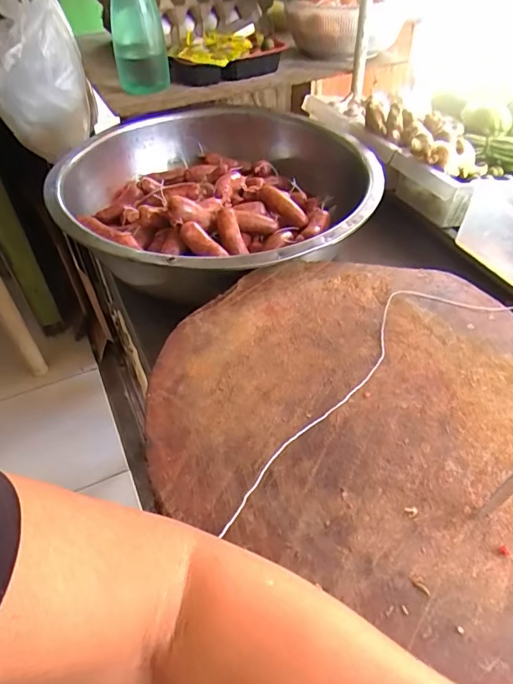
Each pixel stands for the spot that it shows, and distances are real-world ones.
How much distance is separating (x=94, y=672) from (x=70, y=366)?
4.649 ft

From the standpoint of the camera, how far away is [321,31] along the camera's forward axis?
97.5 centimetres

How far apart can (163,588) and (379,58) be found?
109.5cm

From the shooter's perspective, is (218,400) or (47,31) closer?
(218,400)

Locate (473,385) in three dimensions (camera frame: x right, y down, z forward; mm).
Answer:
(195, 39, 427)

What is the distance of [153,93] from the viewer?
82.8cm

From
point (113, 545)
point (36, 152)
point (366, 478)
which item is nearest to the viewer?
point (113, 545)

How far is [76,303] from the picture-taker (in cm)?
136.2

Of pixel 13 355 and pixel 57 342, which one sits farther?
pixel 13 355

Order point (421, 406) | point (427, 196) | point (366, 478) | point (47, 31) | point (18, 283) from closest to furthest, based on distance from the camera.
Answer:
point (366, 478), point (421, 406), point (427, 196), point (47, 31), point (18, 283)

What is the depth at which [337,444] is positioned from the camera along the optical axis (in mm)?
382

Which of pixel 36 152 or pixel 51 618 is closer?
pixel 51 618

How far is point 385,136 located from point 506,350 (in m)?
0.429

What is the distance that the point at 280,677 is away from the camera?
21.8 centimetres

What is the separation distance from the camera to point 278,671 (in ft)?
0.720

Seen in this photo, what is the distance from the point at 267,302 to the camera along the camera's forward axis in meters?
0.494

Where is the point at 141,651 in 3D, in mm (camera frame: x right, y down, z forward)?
(-56, 150, 232)

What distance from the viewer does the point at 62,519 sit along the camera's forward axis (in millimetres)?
222

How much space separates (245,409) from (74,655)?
227 millimetres

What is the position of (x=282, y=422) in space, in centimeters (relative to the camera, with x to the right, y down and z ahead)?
(2.1, 6.7, 39.6)

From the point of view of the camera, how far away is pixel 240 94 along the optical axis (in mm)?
876

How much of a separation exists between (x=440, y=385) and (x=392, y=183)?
0.423 m

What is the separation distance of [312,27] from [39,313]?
1053mm
